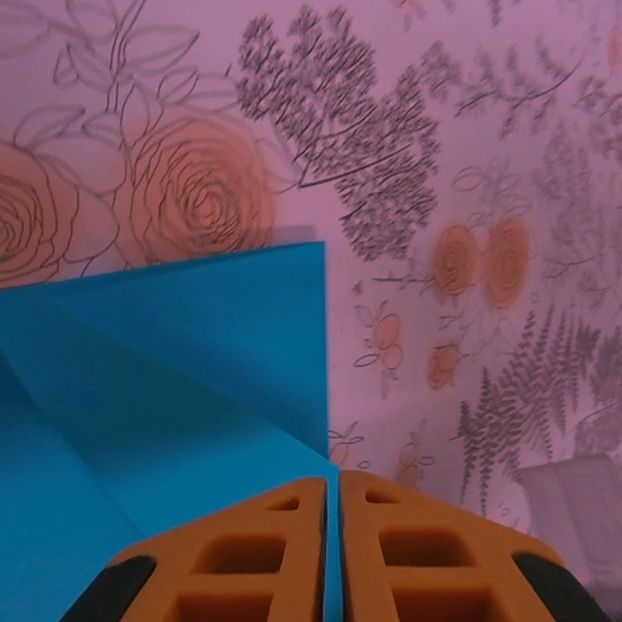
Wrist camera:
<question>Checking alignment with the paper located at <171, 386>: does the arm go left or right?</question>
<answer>Left.</answer>
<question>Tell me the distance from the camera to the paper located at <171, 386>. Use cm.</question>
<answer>10.9 cm.</answer>
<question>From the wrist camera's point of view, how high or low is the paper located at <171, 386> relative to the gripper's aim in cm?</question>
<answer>1.0 cm up.</answer>
